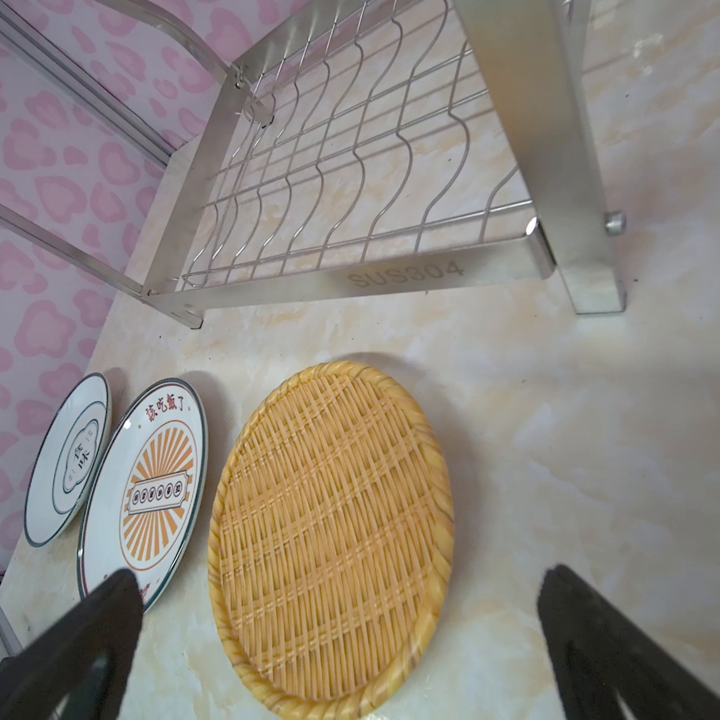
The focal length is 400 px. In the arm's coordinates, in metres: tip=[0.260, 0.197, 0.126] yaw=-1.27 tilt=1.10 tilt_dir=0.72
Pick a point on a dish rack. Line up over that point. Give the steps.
Dish rack: at (405, 273)
Going straight down, the gripper lands at: (509, 593)
Offset right in the picture ≈ -0.007 m
Offset up in the picture ≈ 0.133 m
Picture right, in the arm's axes = (cos(yaw), sin(yaw)) = (cos(-1.27), sin(-1.27)) = (0.296, -0.955)
Picture up, in the arm's axes = (-sin(yaw), cos(yaw)) = (0.955, 0.296)
Move = offset right × picture right + offset up × picture up = -0.007 × (0.296, -0.955) + 0.133 × (0.955, 0.296) = (0.125, 0.046) m
New position = tip + move = (0.260, 0.197) + (0.125, 0.046) = (0.385, 0.243) m
Length of the move = √(0.125² + 0.046²) = 0.133 m
Lined up already (within 0.02 m)? 0.133 ≥ 0.02, so no
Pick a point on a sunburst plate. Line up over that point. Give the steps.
Sunburst plate: at (153, 491)
Going straight down, the gripper lands at: (509, 593)
Offset right in the picture ≈ -0.317 m
Offset up in the picture ≈ 0.078 m
Picture right, in the arm's axes = (cos(yaw), sin(yaw)) = (cos(-1.27), sin(-1.27)) = (0.296, -0.955)
Picture up, in the arm's axes = (-sin(yaw), cos(yaw)) = (0.955, 0.296)
Move = offset right × picture right + offset up × picture up = -0.317 × (0.296, -0.955) + 0.078 × (0.955, 0.296) = (-0.019, 0.326) m
New position = tip + move = (0.260, 0.197) + (-0.019, 0.326) = (0.241, 0.523) m
Length of the move = √((-0.019)² + 0.326²) = 0.327 m
Lined up already (within 0.02 m)? 0.327 ≥ 0.02, so no
